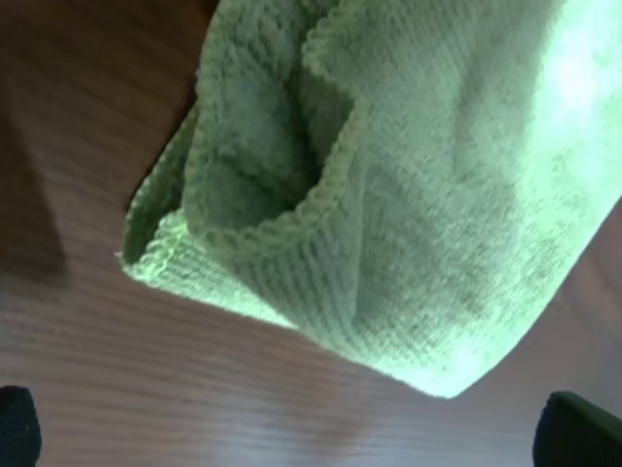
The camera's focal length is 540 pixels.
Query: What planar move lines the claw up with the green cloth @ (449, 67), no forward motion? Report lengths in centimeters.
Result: right: 3.8 / up: 5.1
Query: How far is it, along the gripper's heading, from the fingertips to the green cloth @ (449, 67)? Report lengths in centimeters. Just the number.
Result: 5.3
